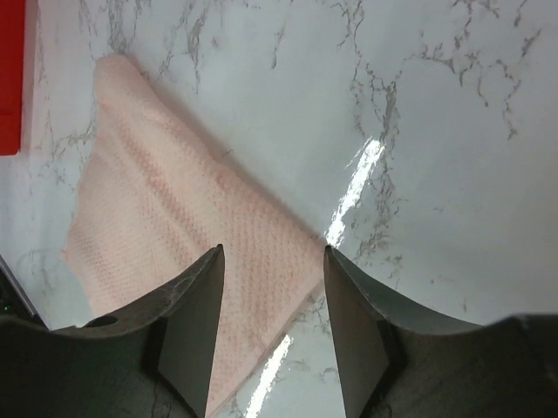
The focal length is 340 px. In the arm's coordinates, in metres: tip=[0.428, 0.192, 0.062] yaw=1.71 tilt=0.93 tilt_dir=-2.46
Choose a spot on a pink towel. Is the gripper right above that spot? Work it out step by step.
Pink towel: at (158, 202)
Where the gripper would land: (327, 238)
Offset right in the image ≈ -0.142 m
Offset up in the image ≈ 0.014 m
Image right, in the arm's axes = (cos(yaw), sin(yaw)) = (cos(1.71), sin(1.71)) = (-0.139, 0.990)
Image up, in the arm's axes = (-sin(yaw), cos(yaw)) = (-0.990, -0.139)
Move = offset right × image right + offset up × image up = -0.142 × (-0.139, 0.990) + 0.014 × (-0.990, -0.139) = (0.006, -0.143) m
Goal = tip + move = (0.428, 0.192) + (0.006, -0.143) = (0.434, 0.049) m
Length of the move = √(0.006² + (-0.143)²) = 0.143 m
Lined up (within 0.02 m)? 0.143 ≥ 0.02, so no
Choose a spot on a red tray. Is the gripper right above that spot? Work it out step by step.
Red tray: at (14, 69)
Where the gripper would land: (327, 238)
Offset right in the image ≈ -0.413 m
Offset up in the image ≈ 0.162 m
Image right, in the arm's axes = (cos(yaw), sin(yaw)) = (cos(1.71), sin(1.71)) = (-0.139, 0.990)
Image up, in the arm's axes = (-sin(yaw), cos(yaw)) = (-0.990, -0.139)
Move = offset right × image right + offset up × image up = -0.413 × (-0.139, 0.990) + 0.162 × (-0.990, -0.139) = (-0.103, -0.431) m
Goal = tip + move = (0.428, 0.192) + (-0.103, -0.431) = (0.325, -0.239) m
Length of the move = √((-0.103)² + (-0.431)²) = 0.443 m
Lined up (within 0.02 m)? 0.443 ≥ 0.02, so no
